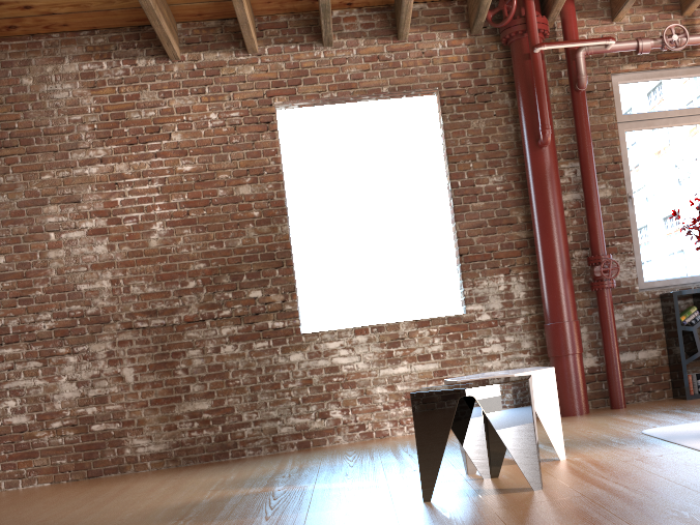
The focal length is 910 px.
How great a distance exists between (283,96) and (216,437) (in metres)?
2.67

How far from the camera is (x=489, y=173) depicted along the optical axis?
7.22 m

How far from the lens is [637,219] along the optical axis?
7276 millimetres

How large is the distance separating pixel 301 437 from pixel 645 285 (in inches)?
118

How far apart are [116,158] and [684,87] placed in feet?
15.0

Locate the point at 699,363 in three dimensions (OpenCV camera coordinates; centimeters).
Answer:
(281, 81, 707)

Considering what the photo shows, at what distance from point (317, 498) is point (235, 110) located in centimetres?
368

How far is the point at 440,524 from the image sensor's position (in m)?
3.46

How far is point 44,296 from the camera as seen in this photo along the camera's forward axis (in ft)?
23.4

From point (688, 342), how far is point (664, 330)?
222mm

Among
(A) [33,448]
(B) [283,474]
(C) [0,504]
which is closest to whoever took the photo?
(B) [283,474]

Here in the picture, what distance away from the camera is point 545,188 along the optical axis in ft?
22.6

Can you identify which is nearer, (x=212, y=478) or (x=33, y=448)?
(x=212, y=478)

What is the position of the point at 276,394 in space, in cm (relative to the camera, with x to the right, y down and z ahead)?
(-55, 101, 706)

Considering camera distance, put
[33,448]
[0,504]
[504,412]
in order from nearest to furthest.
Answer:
[504,412] → [0,504] → [33,448]

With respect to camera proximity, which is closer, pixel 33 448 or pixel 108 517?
pixel 108 517

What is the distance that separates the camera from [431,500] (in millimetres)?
4002

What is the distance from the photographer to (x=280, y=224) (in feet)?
23.6

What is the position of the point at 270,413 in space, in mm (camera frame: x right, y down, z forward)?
(-593, 1157, 7041)

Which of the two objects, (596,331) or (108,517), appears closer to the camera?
(108,517)

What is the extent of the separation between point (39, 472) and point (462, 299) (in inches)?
135

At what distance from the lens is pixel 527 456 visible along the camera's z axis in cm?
388

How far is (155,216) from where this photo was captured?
23.6 feet
